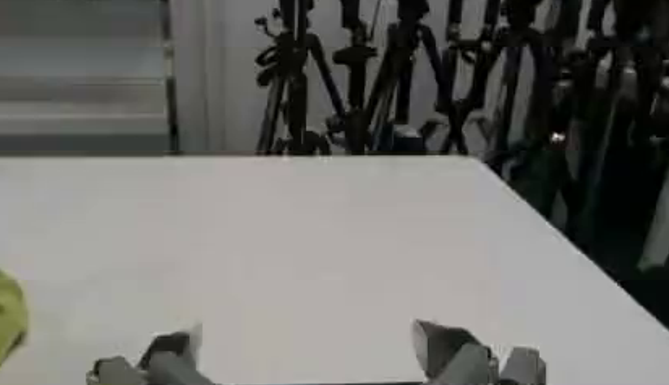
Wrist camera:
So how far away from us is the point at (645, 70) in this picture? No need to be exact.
1236 millimetres or so.

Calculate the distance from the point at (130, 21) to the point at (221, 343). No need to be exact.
About 1288 millimetres apart.

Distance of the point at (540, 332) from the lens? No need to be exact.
375 millimetres from the camera.

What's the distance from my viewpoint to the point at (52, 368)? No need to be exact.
Approximately 313 millimetres.

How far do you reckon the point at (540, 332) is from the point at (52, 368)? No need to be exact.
Around 322 millimetres.

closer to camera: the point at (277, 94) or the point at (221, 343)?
That's the point at (221, 343).

